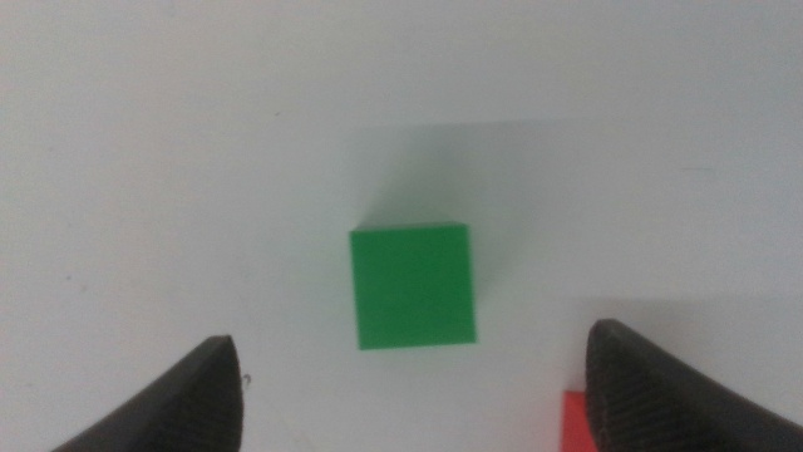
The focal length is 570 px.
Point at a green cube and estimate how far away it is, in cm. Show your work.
Pixel: (410, 259)
Opposite edges: (408, 226), (417, 345)
Apparent span = sqrt((417 - 408)^2 + (345 - 226)^2) = 119 px
Physical span ≈ 4.9 cm
Distance from the camera = focal length * physical span / apparent span = 570 * 4.9 / 119 = 23.5 cm
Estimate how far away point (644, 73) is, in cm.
27.1
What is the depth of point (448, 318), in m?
0.23
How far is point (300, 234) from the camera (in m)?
0.27
